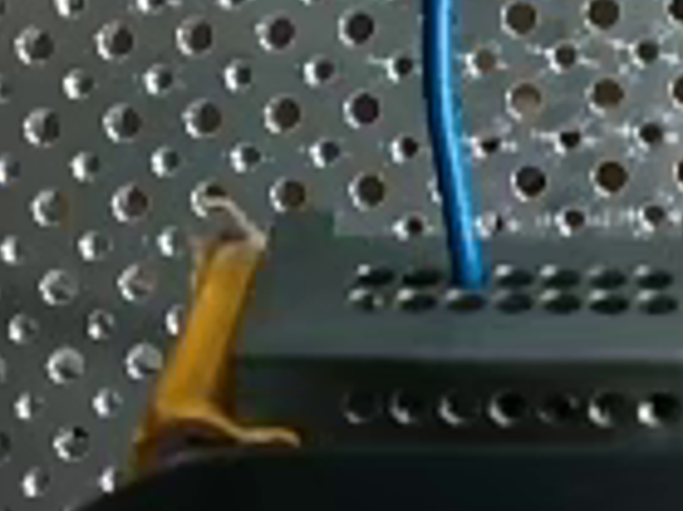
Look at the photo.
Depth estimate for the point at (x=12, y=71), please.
37.4 centimeters.

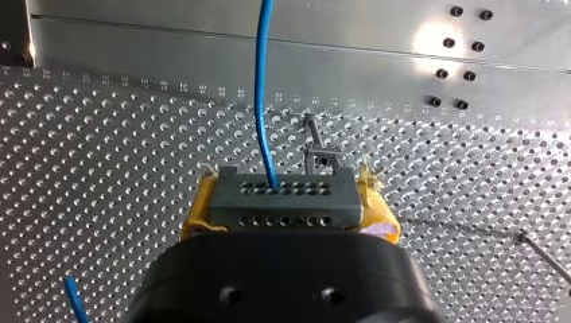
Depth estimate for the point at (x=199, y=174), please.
45.9 centimeters.

